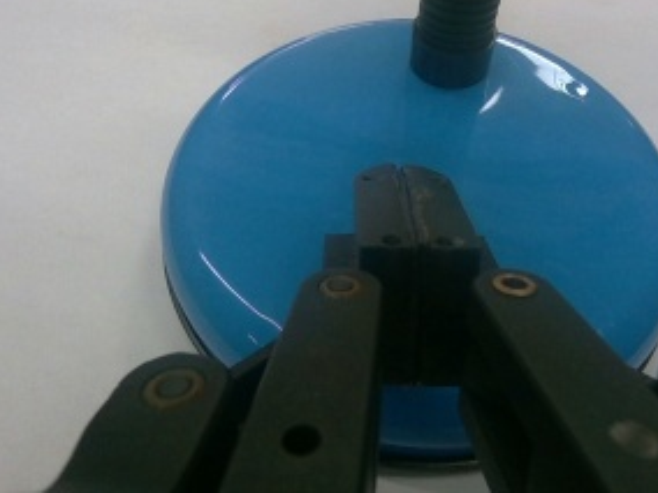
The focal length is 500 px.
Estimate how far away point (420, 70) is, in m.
0.152
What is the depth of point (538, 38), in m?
0.209
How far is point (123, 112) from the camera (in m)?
0.178
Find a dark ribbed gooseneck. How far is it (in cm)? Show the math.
Location: (462, 8)
Edge pixels: (419, 4), (497, 15)
Apparent span = sqrt((497 - 419)^2 + (15 - 4)^2) = 79 px
True span: about 2.2 cm
Distance from the camera = focal length * true span / apparent span = 500 * 2.2 / 79 = 13.9 cm
